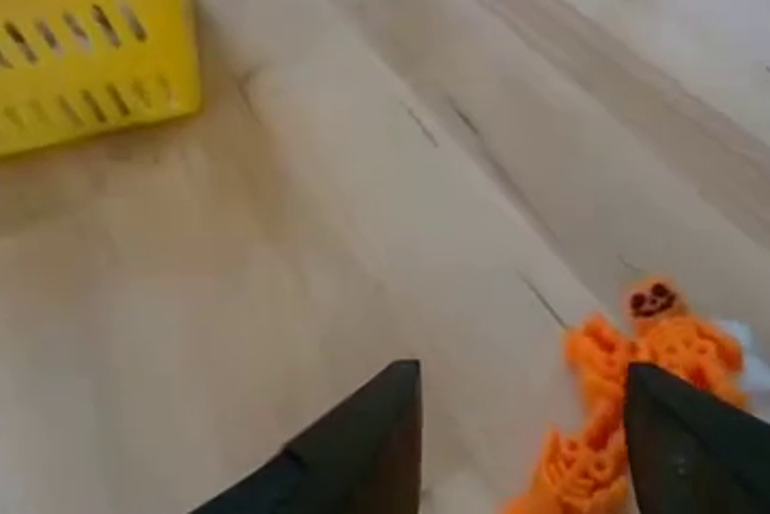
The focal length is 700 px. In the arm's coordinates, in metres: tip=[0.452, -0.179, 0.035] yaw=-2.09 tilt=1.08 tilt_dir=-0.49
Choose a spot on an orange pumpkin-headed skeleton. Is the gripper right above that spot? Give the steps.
Orange pumpkin-headed skeleton: at (573, 500)
Spot straight below the gripper: (525, 476)
Gap right in the picture ≈ 0.009 m
Gap up in the picture ≈ -0.005 m
Picture right, in the arm's axes = (cos(yaw), sin(yaw)) = (cos(-2.09), sin(-2.09)) = (-0.496, -0.868)
Picture up, in the arm's axes = (-sin(yaw), cos(yaw)) = (0.868, -0.496)
Move = gap right * picture right + gap up * picture up = 0.009 * (-0.496, -0.868) + (-0.005) * (0.868, -0.496) = (-0.009, -0.005) m
Goal = tip + move = (0.452, -0.179) + (-0.009, -0.005) = (0.443, -0.184) m
Distance to move = sqrt((-0.009)^2 + (-0.005)^2) = 0.010 m
Lined up (within 0.02 m)? 0.010 < 0.02, so yes
